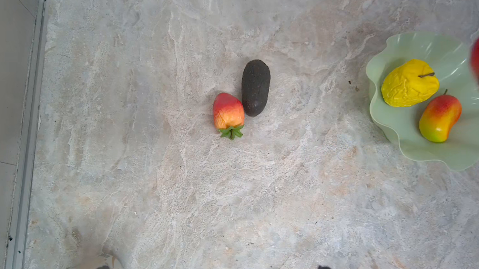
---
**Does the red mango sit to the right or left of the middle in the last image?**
right

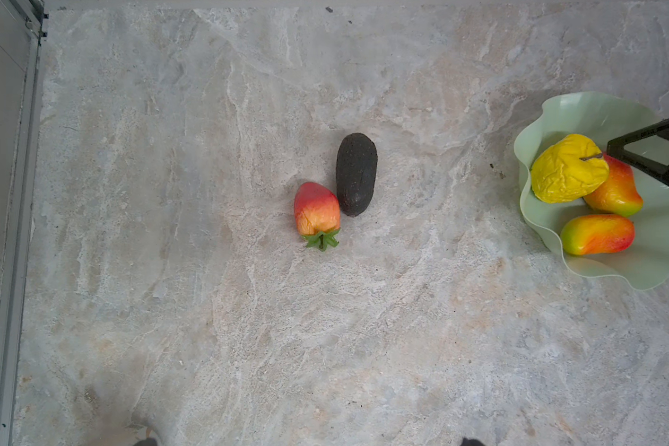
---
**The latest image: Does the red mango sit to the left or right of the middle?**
right

